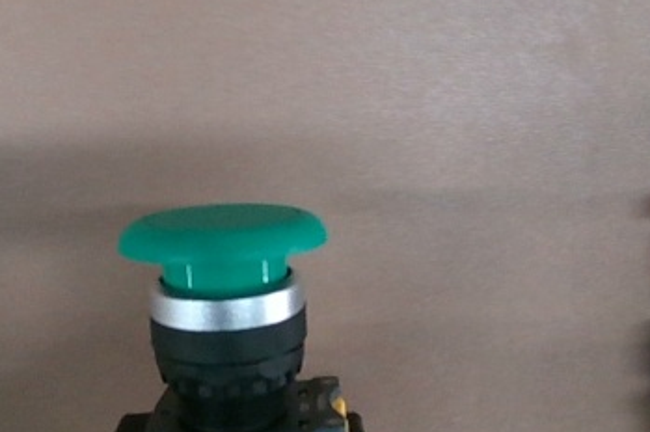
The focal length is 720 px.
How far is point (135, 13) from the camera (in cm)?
20.1
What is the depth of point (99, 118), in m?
0.204
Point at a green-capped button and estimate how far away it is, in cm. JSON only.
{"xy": [218, 252], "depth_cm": 12.5}
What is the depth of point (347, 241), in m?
0.208
